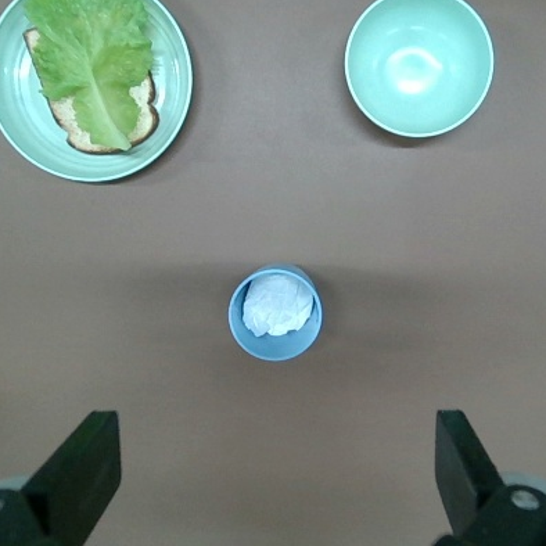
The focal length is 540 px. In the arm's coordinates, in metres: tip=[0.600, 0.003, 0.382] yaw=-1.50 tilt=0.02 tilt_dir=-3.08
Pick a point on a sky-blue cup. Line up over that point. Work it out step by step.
Sky-blue cup: at (270, 348)
Spot straight below the gripper: (303, 239)
Gap right in the picture ~ -0.030 m
Gap up in the picture ~ -0.089 m
Picture right, in the arm's axes = (cos(yaw), sin(yaw)) = (cos(-1.50), sin(-1.50)) = (0.071, -0.997)
Picture up, in the arm's axes = (-sin(yaw), cos(yaw)) = (0.997, 0.071)
Move = gap right * picture right + gap up * picture up = -0.030 * (0.071, -0.997) + (-0.089) * (0.997, 0.071) = (-0.091, 0.024) m
Goal = tip + move = (0.600, 0.003) + (-0.091, 0.024) = (0.509, 0.027) m
Length of the move = sqrt((-0.091)**2 + 0.024**2) = 0.094 m
Lined up before moving (within 0.02 m)? 0.094 >= 0.02, so no
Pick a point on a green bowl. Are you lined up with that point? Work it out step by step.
Green bowl: at (417, 47)
Spot straight below the gripper: (303, 239)
Gap right in the picture ~ 0.116 m
Gap up in the picture ~ 0.189 m
Picture right, in the arm's axes = (cos(yaw), sin(yaw)) = (cos(-1.50), sin(-1.50)) = (0.071, -0.997)
Picture up, in the arm's axes = (-sin(yaw), cos(yaw)) = (0.997, 0.071)
Move = gap right * picture right + gap up * picture up = 0.116 * (0.071, -0.997) + 0.189 * (0.997, 0.071) = (0.197, -0.102) m
Goal = tip + move = (0.600, 0.003) + (0.197, -0.102) = (0.797, -0.099) m
Length of the move = sqrt(0.197**2 + (-0.102)**2) = 0.222 m
Lined up (within 0.02 m)? 0.222 >= 0.02, so no
